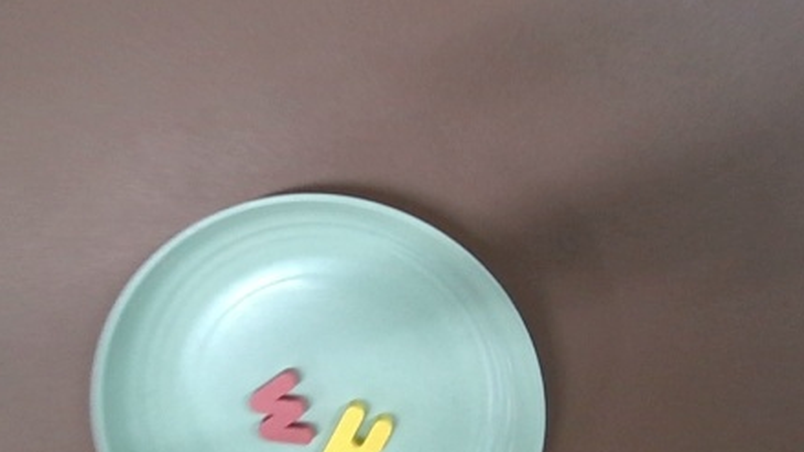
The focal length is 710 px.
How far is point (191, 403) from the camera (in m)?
0.334
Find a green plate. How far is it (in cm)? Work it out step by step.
Position in the image: (343, 290)
Edge pixels: (92, 407), (543, 407)
Span in the image = 543 − 92 = 451 px
Physical span ≈ 20.0 cm
Distance from the camera = focal length × physical span ÷ span in the image = 710 × 20.0 ÷ 451 = 31.5 cm
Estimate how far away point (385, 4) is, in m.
0.297
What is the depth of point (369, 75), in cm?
30.3
